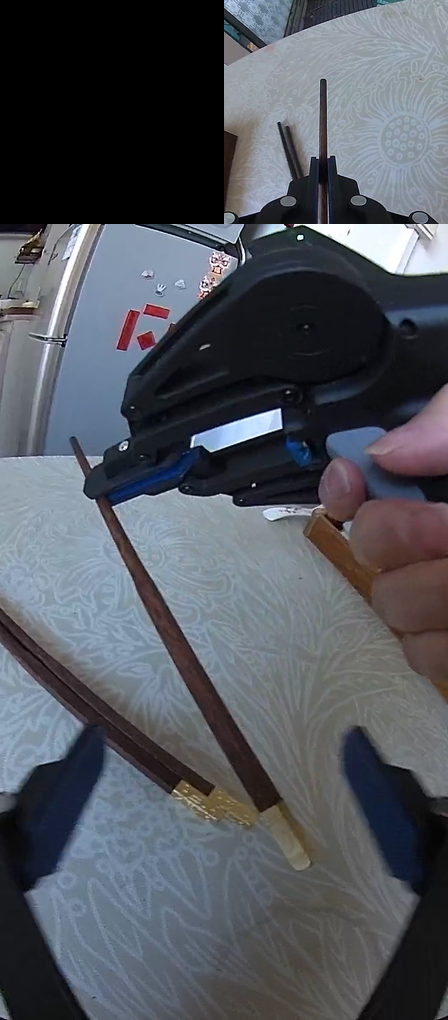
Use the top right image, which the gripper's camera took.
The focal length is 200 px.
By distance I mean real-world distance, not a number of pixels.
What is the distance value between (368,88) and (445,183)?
127 millimetres

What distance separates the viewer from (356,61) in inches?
9.43

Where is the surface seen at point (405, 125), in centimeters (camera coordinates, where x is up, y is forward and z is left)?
(-1.2, 18.0, -6.6)

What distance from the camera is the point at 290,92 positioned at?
0.896ft

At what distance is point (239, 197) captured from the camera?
241 mm

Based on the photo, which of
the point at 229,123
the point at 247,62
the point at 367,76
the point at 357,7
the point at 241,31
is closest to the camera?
the point at 367,76

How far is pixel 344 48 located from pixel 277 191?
0.20m

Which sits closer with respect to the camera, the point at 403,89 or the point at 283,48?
the point at 403,89

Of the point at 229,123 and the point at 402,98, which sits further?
the point at 229,123

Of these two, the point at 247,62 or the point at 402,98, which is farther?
the point at 247,62

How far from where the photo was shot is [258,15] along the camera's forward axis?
984mm

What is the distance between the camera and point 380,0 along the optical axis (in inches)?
25.98

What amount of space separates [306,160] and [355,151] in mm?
58

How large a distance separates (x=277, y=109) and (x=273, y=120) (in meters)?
0.01

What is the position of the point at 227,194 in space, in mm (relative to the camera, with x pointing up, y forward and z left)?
(-127, 253, 163)

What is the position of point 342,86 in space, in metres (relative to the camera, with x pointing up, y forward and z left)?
(0.030, 0.234, -0.008)

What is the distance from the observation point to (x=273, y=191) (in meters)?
0.22

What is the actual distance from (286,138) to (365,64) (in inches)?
5.15

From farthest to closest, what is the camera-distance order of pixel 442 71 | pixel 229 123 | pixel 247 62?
pixel 247 62, pixel 229 123, pixel 442 71

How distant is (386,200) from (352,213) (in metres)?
0.10

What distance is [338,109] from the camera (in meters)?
0.22

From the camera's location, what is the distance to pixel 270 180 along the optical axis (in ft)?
0.75

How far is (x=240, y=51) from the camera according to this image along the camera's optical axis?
2.580 feet
